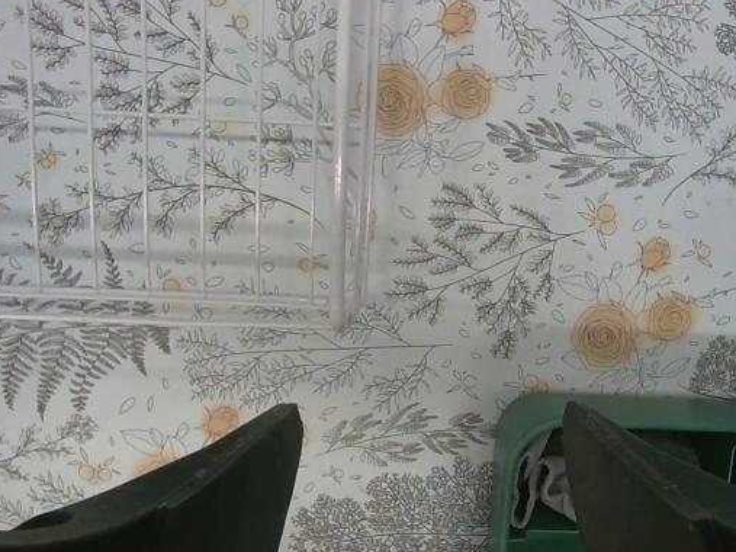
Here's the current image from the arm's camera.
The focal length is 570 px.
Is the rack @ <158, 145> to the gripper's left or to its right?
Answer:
left
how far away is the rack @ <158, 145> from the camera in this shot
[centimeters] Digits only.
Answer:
31
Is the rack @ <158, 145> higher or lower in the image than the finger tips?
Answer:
higher
